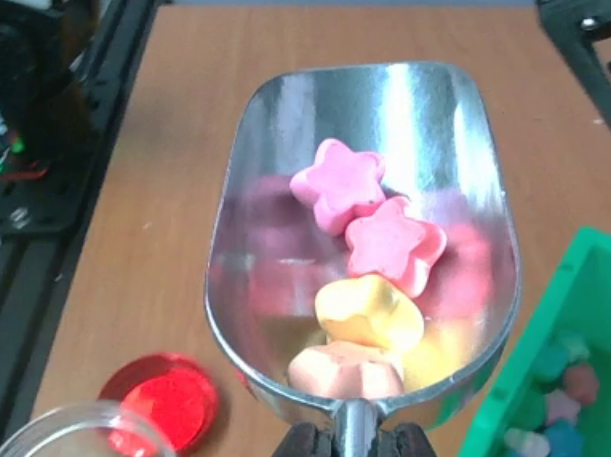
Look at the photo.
30 cm: is point (x=474, y=331) farther than that from the camera?
(A) No
(B) Yes
Answer:
A
50 cm: is point (x=290, y=0) farther than that from the camera?
(A) Yes
(B) No
Answer:
A
40 cm: is point (x=384, y=27) farther than that from the camera?
(A) Yes
(B) No
Answer:
A
24 cm: is point (x=490, y=350) farther than that from the camera?
(A) No
(B) Yes
Answer:
A
74 cm: is point (x=608, y=213) farther than that from the camera?
(A) Yes
(B) No
Answer:
B
